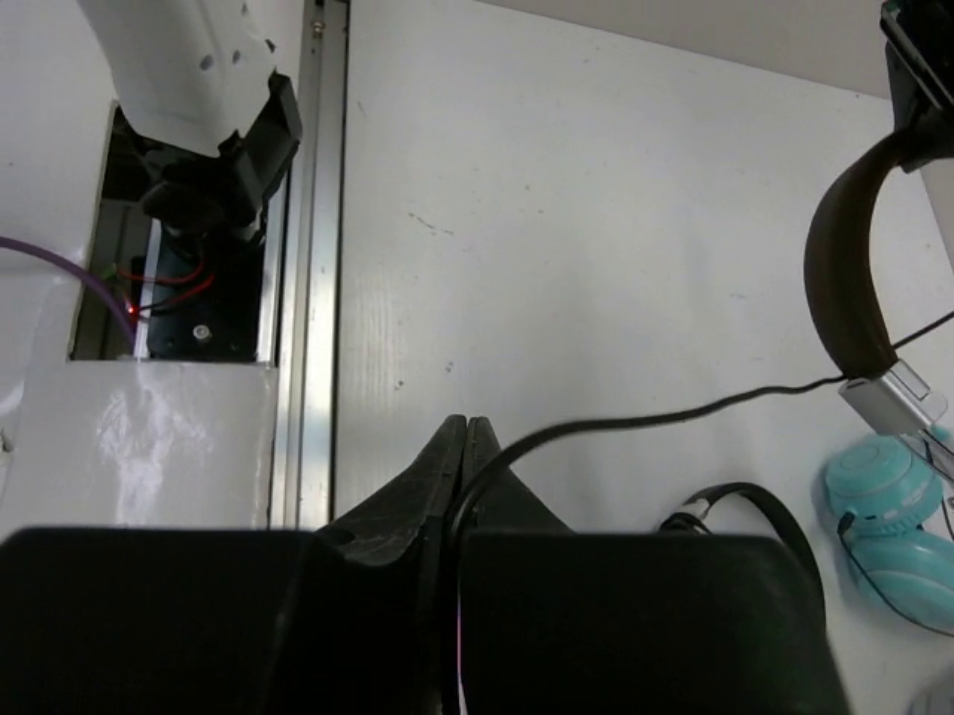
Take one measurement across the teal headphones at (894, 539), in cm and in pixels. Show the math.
Physical size ≈ 14.8 cm
Endpoints: (873, 437), (912, 623)
Size in the image = √((912 - 873)² + (623 - 437)²) = 190 px
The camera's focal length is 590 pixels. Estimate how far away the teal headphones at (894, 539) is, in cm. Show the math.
Distance from the camera = focal length · physical size / size in the image = 590 · 14.8 / 190 = 46.0 cm
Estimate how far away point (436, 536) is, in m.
0.07
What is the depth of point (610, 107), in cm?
59.0
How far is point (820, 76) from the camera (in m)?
0.71
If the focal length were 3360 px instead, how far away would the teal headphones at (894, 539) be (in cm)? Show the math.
Distance from the camera = focal length · physical size / size in the image = 3360 · 14.8 / 190 = 261.7 cm
